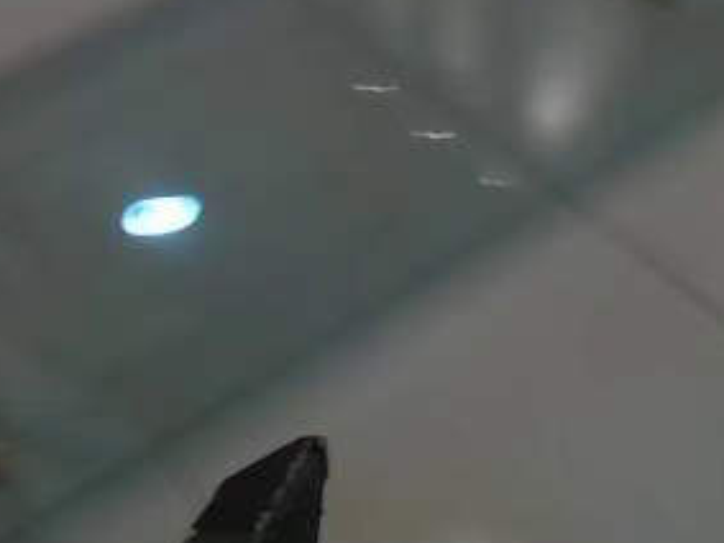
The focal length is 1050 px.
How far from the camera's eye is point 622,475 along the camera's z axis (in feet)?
2.98

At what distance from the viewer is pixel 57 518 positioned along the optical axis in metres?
1.00

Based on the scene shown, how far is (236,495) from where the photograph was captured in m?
0.10

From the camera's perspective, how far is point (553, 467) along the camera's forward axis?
929mm

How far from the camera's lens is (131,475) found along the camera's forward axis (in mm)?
1019
